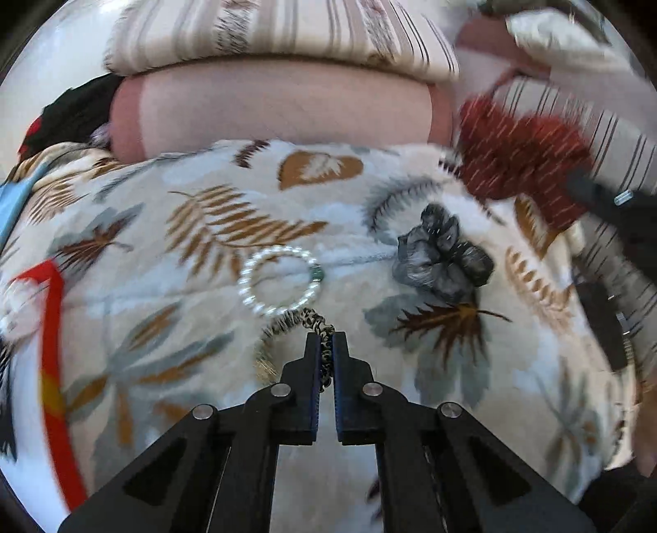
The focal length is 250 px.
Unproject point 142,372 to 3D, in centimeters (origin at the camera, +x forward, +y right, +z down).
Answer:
(12.8, -12.5, 6.6)

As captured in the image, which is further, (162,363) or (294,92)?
(294,92)

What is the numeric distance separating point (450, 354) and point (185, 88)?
55.4 cm

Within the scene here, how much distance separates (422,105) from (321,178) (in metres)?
0.376

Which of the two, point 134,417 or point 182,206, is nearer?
point 134,417

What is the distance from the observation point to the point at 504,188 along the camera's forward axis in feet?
0.372

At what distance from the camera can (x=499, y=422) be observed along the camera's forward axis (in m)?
0.135

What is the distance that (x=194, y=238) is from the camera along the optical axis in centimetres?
21.5

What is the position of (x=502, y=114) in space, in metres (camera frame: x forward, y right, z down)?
(0.086, 0.090, -0.082)

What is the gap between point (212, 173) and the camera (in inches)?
11.81

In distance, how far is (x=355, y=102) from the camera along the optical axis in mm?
420

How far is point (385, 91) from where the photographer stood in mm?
420

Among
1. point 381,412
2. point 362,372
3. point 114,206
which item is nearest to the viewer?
point 381,412

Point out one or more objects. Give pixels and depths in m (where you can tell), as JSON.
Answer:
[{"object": "pink bolster", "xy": [279, 110], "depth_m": 0.395}, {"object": "leaf-patterned blanket", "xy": [205, 336], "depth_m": 0.158}, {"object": "grey scrunchie", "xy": [442, 256], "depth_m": 0.205}, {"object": "red-edged white box", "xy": [37, 369]}, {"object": "leopard-print hair tie", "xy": [311, 320]}, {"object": "pearl bracelet", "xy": [279, 282]}]

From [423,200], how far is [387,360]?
0.802 ft

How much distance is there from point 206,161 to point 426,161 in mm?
401

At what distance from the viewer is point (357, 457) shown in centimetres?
12.0

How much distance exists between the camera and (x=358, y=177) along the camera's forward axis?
340 millimetres
